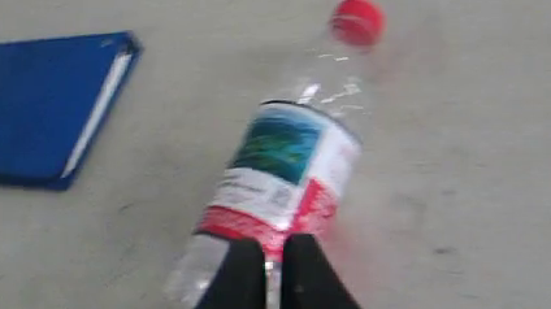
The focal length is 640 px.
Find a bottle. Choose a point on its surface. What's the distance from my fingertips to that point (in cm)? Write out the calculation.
Where the fingertips would meet: pixel (267, 281), depth ≈ 12.0 cm
Bottle: pixel (280, 190), depth ≈ 32.7 cm
Ahead = object depth - fingertip depth = 32.7 - 12.0 = 20.7 cm
Right of the fingertips ≈ 0.5 cm
Down from the fingertips ≈ 0.9 cm
Distance = √(ahead² + right² + down²) = √(20.7² + 0.5² + 0.9²) = 20.7 cm
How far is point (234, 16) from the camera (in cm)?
54.3
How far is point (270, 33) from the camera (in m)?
0.508
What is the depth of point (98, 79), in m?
0.537
